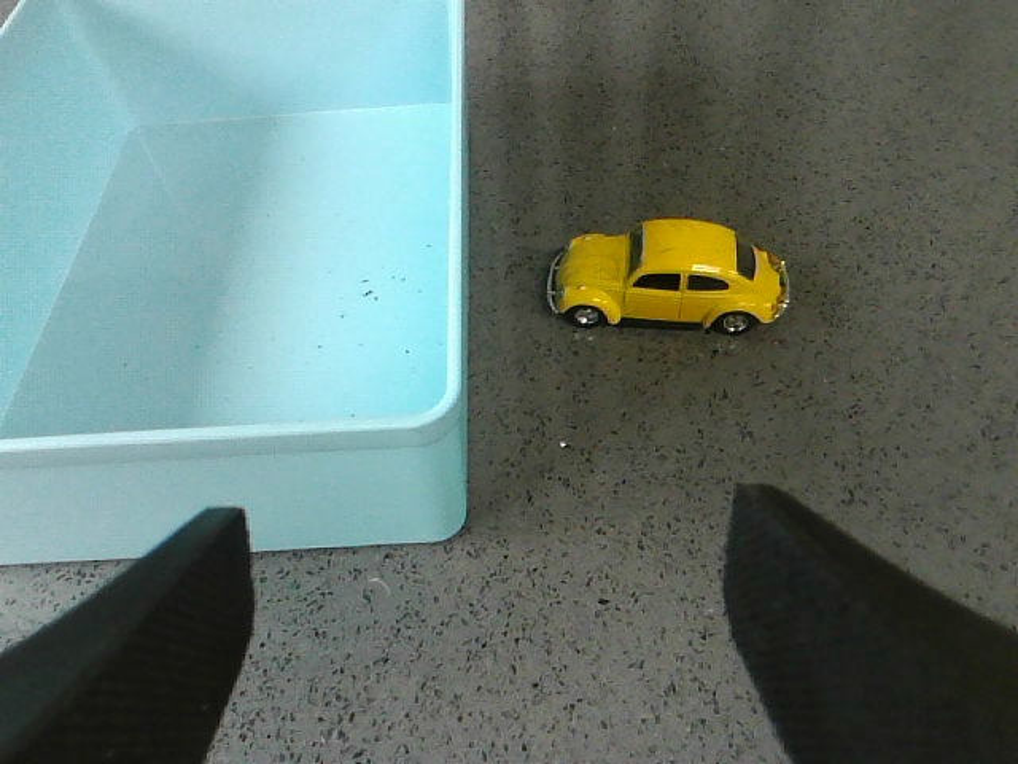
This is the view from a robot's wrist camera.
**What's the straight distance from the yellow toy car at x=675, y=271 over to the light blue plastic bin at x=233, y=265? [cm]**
23.6 cm

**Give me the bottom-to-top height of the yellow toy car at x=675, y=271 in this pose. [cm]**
4.2 cm

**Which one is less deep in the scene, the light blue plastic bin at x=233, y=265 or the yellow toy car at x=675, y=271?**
the yellow toy car

